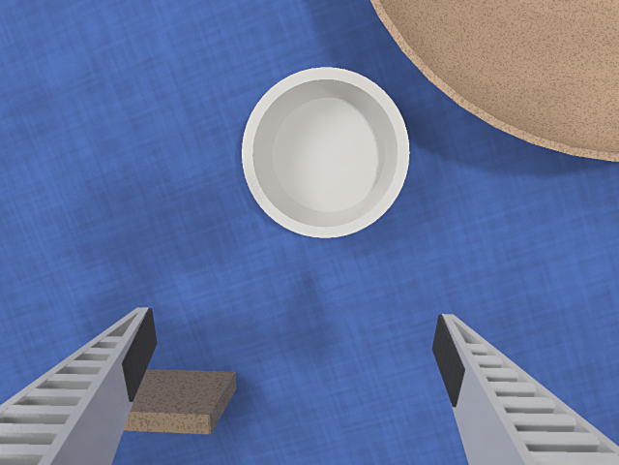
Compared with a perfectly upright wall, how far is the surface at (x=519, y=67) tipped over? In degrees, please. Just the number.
52

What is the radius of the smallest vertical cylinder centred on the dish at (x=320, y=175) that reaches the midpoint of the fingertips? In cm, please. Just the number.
4

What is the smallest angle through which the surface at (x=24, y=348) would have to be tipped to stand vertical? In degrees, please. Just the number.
90

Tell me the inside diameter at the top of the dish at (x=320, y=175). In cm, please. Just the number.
6

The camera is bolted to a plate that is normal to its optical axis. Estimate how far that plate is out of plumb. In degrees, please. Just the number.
80

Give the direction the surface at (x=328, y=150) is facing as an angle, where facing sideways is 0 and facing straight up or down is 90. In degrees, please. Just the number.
90

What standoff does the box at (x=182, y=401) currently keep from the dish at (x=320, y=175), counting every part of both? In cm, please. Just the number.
9

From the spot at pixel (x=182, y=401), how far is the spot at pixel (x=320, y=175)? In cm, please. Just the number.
13

